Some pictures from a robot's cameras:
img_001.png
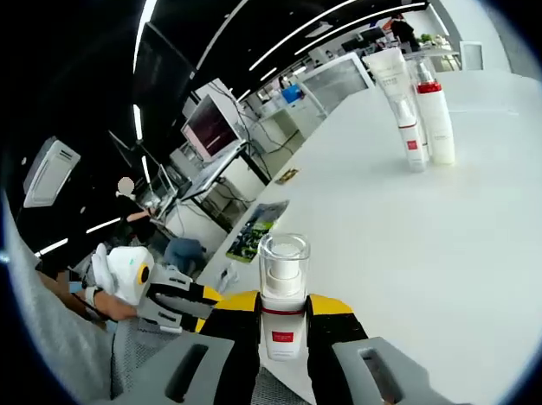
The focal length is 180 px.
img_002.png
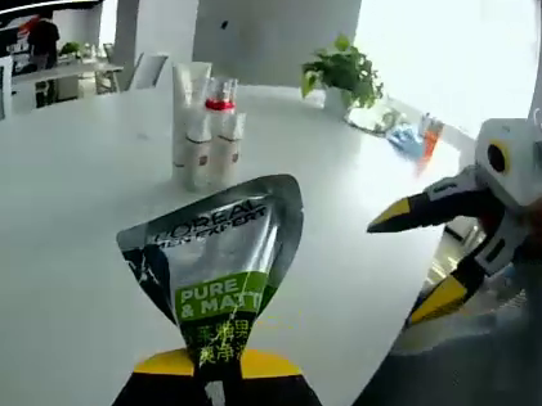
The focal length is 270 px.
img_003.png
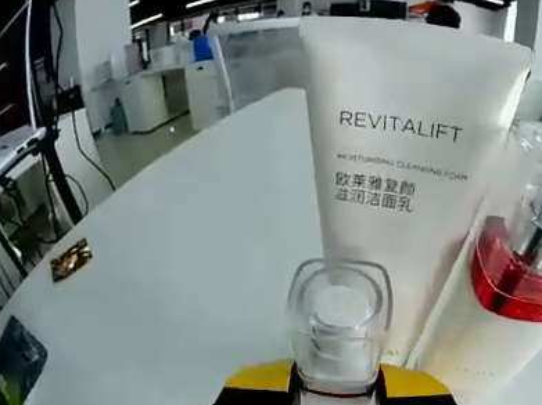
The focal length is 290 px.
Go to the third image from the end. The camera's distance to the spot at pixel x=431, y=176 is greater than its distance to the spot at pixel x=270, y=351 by 7.6 centimetres.
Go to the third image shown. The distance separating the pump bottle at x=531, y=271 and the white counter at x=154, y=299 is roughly 26.1 centimetres.
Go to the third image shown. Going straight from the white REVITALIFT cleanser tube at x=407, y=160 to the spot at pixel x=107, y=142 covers 398.3 centimetres.
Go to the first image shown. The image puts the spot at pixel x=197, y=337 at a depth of 5.1 centimetres.
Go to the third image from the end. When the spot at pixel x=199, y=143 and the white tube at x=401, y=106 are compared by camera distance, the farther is the spot at pixel x=199, y=143.
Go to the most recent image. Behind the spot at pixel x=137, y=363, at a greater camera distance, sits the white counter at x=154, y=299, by 5.3 centimetres.
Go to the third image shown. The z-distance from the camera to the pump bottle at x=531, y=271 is 5.4 centimetres.
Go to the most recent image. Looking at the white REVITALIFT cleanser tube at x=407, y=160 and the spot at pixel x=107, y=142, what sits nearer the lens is the white REVITALIFT cleanser tube at x=407, y=160.
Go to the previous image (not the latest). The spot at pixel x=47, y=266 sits 21.1 centimetres from the camera.
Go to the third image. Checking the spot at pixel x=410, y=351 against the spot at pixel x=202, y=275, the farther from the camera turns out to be the spot at pixel x=202, y=275.
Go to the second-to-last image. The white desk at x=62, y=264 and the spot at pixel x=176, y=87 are 25.9 centimetres apart.
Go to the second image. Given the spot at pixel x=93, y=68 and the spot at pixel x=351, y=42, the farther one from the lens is the spot at pixel x=351, y=42.
